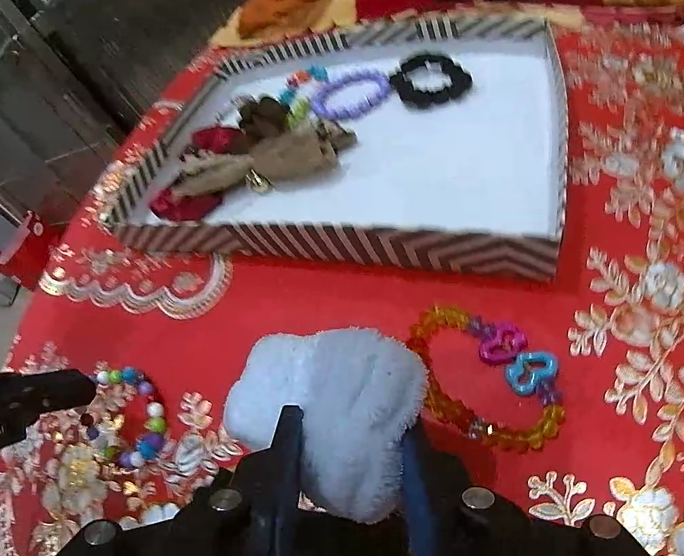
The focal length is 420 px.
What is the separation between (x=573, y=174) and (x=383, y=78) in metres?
0.181

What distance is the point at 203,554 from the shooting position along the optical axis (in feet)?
0.193

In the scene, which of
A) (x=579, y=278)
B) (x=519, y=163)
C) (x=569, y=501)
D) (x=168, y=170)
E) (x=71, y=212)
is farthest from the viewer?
(x=71, y=212)

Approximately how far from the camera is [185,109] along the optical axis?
374mm

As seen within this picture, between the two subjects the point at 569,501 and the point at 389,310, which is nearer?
the point at 569,501

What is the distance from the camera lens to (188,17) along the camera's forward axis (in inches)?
31.11

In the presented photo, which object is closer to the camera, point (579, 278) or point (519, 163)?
point (579, 278)

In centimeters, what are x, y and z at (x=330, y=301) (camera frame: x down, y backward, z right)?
(1.3, -23.2, -0.7)

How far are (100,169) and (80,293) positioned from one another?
4.297 ft

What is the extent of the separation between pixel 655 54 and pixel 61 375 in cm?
51.9

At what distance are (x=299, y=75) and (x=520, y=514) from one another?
0.396 metres

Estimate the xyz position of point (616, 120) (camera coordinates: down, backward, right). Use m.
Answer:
(-0.114, -0.232, 0.189)

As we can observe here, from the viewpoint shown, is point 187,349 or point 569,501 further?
point 187,349

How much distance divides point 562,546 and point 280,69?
1.448 feet

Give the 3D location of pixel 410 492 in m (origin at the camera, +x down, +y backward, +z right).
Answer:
(0.048, -0.085, 0.016)

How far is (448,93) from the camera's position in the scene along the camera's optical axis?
0.931 ft

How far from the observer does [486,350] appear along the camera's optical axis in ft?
0.599

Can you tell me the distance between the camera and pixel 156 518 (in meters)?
0.194

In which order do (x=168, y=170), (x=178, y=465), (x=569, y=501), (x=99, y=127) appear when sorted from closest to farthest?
(x=569, y=501) < (x=178, y=465) < (x=168, y=170) < (x=99, y=127)

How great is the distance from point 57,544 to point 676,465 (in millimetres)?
376

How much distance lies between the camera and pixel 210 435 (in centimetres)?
21.2

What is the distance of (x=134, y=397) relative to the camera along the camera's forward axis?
0.245 metres

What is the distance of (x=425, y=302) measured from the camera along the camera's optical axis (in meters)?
0.211
